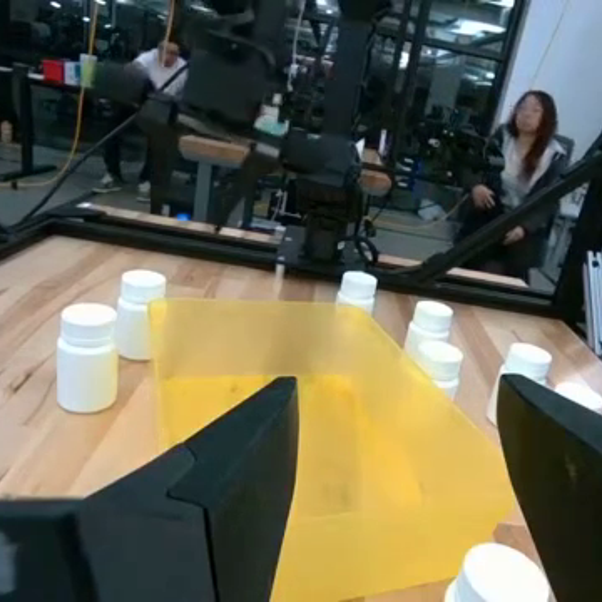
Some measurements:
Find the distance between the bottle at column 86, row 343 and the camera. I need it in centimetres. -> 36.3 cm, roughly.
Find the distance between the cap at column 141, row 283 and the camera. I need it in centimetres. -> 44.7 cm, roughly.
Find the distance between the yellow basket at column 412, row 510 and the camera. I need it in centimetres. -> 26.2 cm, roughly.
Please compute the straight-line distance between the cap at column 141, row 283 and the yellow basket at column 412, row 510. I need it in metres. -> Best guess: 0.300 m.
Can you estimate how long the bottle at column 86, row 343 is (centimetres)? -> It comes to about 7.7 cm.
